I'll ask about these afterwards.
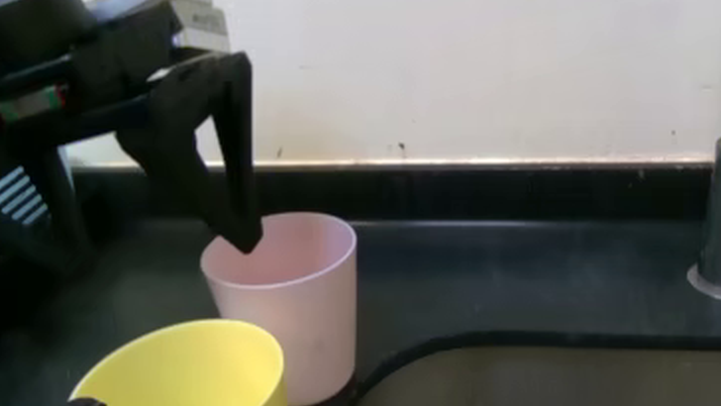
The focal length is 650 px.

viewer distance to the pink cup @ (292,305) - 30 centimeters
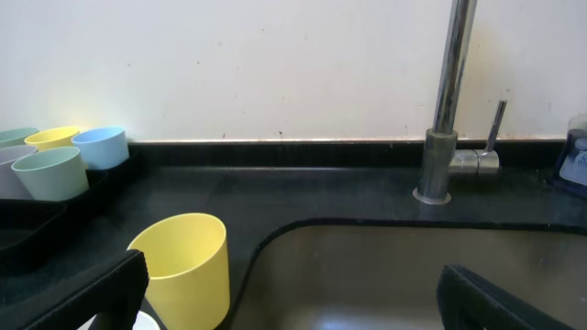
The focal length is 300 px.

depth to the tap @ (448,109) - 34 centimeters
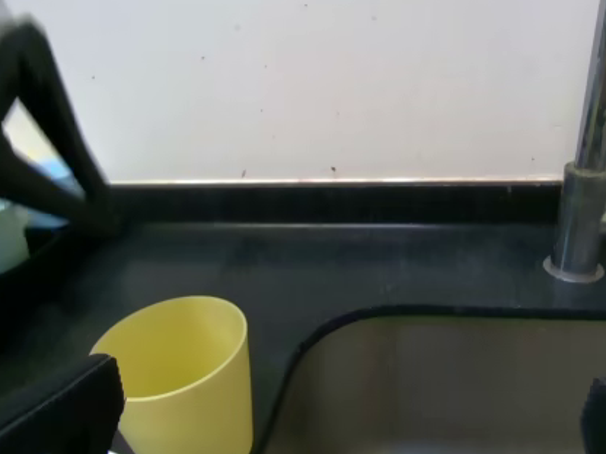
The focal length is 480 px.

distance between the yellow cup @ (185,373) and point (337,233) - 25 centimeters
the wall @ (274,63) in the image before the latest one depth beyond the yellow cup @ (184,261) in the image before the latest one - 18 centimeters
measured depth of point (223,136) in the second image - 51 centimeters
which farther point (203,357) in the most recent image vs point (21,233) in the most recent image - point (21,233) in the most recent image
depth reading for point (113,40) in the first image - 24 centimeters
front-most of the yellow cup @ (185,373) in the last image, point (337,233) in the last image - the yellow cup @ (185,373) in the last image
